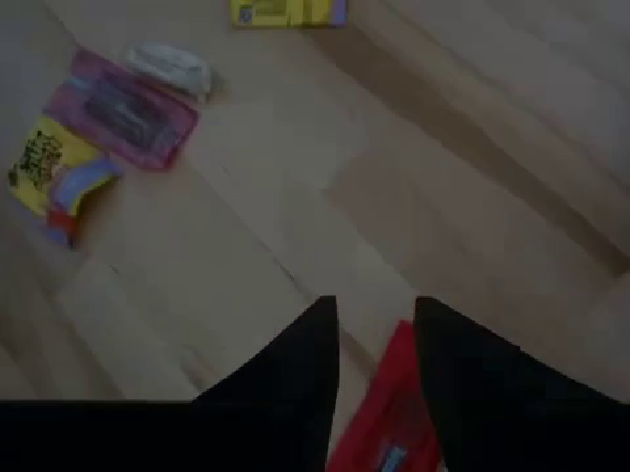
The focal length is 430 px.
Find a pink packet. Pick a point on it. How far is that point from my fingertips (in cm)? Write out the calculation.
Where the fingertips would meet: pixel (380, 312), depth ≈ 10.9 cm
Pink packet: pixel (127, 117), depth ≈ 29.2 cm
Forward = object depth - fingertip depth = 29.2 - 10.9 = 18.3 cm
Right of the fingertips ≈ -15.6 cm
Down from the fingertips ≈ -10.3 cm
Straight-line distance = √(forward² + right² + down²) = √(18.3² + (-15.6)² + (-10.3)²) = 26.2 cm
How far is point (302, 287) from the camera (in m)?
0.257
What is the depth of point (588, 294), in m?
0.225
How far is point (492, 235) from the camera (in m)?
0.238
